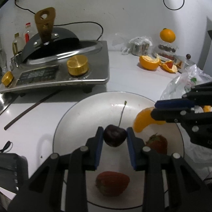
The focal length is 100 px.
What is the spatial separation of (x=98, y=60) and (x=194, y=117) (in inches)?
7.54

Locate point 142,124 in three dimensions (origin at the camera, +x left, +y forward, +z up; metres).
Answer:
(-0.056, 0.144, -0.029)

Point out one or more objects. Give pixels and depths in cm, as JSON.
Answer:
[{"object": "induction cooker", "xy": [62, 71], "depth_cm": 17.7}, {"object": "strawberry", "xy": [156, 143], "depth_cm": 10.9}, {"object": "plate", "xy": [75, 120], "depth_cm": 15.6}]

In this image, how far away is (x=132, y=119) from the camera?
17.2 cm

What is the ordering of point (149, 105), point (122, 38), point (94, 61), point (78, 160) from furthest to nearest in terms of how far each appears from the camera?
1. point (122, 38)
2. point (94, 61)
3. point (149, 105)
4. point (78, 160)

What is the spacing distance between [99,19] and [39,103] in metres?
0.54

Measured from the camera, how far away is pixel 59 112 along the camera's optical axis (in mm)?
193

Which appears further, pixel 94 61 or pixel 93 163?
pixel 94 61

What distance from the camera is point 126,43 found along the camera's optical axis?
53.4 cm

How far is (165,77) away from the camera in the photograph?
32.8 cm

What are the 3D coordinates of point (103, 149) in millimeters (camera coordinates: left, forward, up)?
(3, 134, -61)

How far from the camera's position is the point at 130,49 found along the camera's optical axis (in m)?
0.49

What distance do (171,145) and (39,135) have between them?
0.23 meters

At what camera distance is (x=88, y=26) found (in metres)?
0.44

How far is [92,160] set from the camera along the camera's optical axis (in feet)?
0.23

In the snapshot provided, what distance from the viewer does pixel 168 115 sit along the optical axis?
0.336ft

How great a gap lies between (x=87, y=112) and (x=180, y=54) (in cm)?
87.4

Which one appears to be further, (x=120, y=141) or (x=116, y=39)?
(x=116, y=39)
